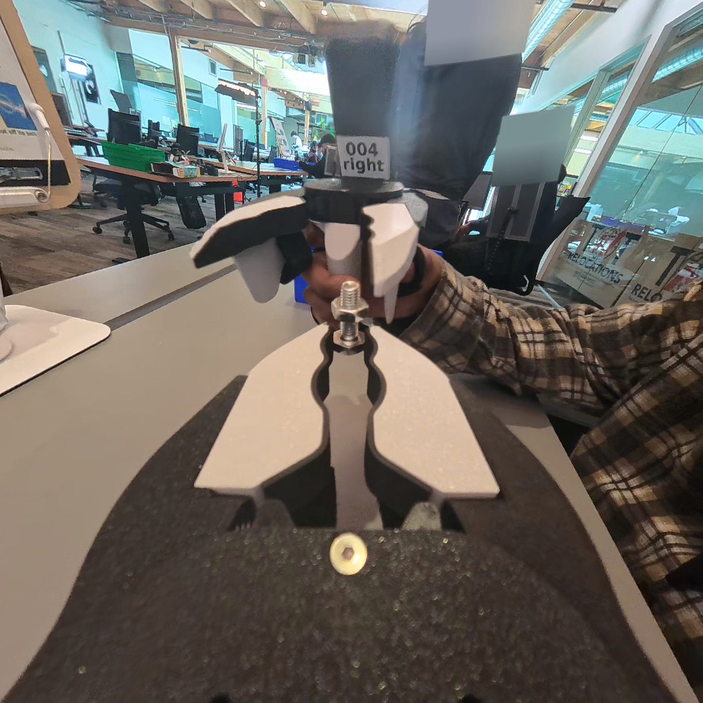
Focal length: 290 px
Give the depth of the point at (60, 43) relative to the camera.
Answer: Roughly 4.69 m.
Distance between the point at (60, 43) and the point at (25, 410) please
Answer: Roughly 7.92 m.
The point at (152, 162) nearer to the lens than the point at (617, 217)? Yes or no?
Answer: Yes.
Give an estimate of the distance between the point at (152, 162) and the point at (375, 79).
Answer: Roughly 2.34 m.
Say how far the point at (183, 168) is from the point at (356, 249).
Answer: Roughly 2.32 m.
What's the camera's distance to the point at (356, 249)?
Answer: Roughly 0.22 m.
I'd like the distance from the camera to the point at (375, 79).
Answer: Roughly 0.18 m.
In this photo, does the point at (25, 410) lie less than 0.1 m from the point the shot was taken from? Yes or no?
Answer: No.
